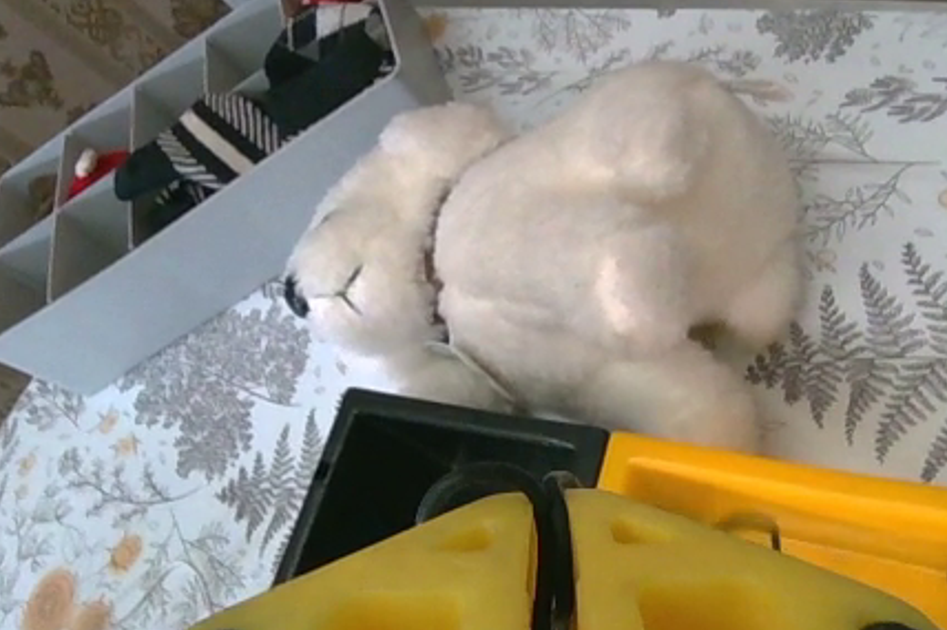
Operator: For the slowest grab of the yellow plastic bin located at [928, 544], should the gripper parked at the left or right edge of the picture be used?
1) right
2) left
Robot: 2
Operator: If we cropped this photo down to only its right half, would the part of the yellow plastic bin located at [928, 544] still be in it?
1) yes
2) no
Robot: 1
